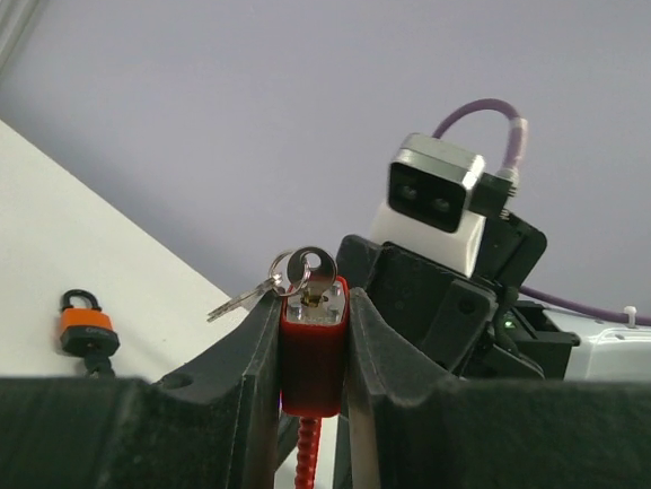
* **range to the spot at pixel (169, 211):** 672 millimeters
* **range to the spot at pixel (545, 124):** 593 millimeters
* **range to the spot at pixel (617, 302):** 655 millimeters
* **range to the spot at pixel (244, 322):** 110 millimeters
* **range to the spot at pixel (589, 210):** 619 millimeters
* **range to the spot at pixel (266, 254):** 680 millimeters
